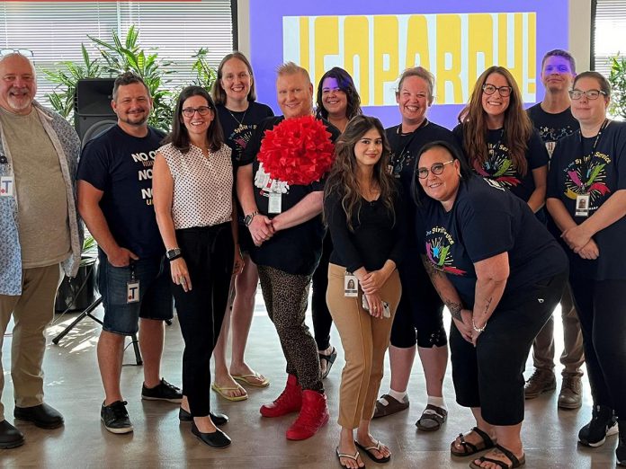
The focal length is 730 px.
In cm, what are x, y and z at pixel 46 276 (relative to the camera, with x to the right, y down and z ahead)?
(-129, 20, 352)

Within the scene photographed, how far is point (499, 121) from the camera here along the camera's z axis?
339 centimetres

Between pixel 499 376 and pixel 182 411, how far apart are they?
1.60m

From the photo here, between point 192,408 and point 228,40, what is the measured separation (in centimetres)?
507

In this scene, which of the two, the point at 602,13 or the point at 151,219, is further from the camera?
the point at 602,13

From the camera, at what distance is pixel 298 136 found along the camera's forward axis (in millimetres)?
3230

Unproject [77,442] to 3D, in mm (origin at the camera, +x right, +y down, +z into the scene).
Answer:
(-1100, 974, 3398)

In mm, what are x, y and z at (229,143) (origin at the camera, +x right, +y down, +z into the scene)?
(-437, -480, 3820)

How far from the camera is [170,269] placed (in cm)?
329

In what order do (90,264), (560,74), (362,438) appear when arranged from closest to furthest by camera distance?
1. (362,438)
2. (560,74)
3. (90,264)

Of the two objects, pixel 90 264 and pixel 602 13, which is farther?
pixel 602 13

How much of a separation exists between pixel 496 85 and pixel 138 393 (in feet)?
8.28

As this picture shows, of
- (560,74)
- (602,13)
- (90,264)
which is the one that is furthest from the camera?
(602,13)

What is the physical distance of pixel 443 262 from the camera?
299 cm

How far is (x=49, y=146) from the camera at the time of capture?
3461mm

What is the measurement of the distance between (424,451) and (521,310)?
0.82 m

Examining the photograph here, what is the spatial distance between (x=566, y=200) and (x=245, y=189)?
1.48 m

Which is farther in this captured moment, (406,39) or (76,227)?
(406,39)

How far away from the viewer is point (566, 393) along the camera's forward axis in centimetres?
380

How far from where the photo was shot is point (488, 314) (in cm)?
292

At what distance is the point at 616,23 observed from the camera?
730 cm

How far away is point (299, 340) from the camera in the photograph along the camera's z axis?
3.46 metres

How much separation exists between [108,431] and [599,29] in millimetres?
6196
